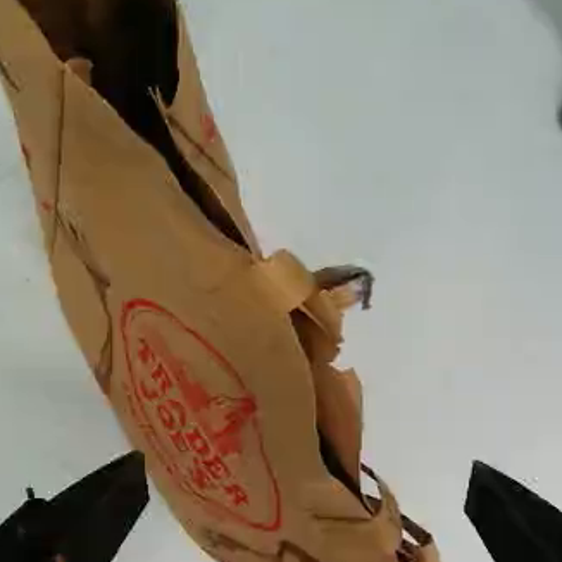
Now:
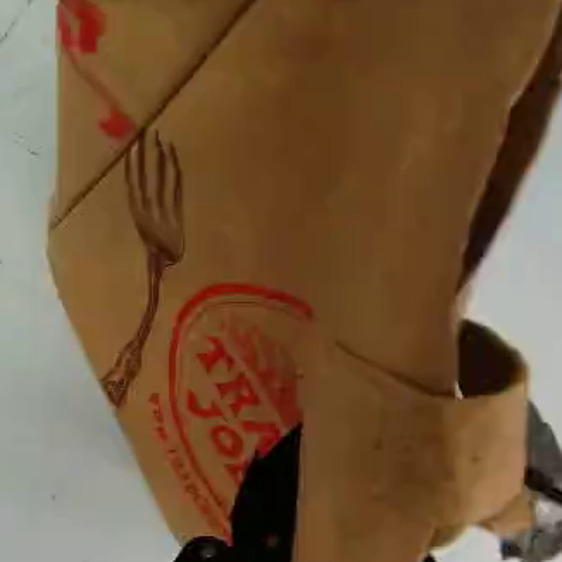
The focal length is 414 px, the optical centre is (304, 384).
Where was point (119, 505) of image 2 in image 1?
hidden
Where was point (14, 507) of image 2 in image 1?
[35, 472]
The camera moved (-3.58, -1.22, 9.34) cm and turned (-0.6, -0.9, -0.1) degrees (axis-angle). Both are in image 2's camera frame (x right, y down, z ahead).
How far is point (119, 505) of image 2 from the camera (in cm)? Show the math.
Match in image 1: hidden, so can't triangulate
Depth by eye: about 33.8 cm
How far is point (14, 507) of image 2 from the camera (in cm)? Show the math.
Match in image 1: (35, 472)
Lens distortion: small
With the camera's turn undone = (35, 472) rotated by (0.6, 0.9, 0.1) degrees = (45, 466)
Shift in y = 466 - 507 = -41 px
Pixels from centre = 466 - 384 = 82 px
Depth = (focal length * move down - pixels from centre * move ahead) / shift = (414 * (-1.22) - 82 * 9.34) / (-41) = (-505.08 - 765.88) / (-41) = -1270.96 / (-41) = 31.0 cm
